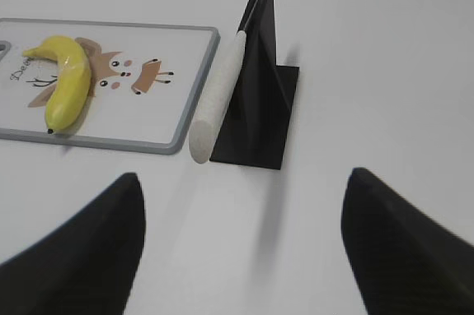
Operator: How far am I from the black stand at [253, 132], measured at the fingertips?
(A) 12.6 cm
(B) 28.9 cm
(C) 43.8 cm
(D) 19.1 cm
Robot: B
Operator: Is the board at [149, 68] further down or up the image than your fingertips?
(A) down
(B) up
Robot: B
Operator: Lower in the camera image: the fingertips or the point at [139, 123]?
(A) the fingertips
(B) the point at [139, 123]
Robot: A
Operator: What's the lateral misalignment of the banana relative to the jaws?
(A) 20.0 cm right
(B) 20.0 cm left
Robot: B
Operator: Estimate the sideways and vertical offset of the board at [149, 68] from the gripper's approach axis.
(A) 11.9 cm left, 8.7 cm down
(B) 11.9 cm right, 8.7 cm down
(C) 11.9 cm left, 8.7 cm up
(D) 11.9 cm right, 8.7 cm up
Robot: A
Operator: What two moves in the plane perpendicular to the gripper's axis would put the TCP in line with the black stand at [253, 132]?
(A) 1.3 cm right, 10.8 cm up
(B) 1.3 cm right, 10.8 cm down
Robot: B
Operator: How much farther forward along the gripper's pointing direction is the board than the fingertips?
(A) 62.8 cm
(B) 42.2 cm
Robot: B
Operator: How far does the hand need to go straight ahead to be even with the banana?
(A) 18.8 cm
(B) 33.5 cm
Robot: B
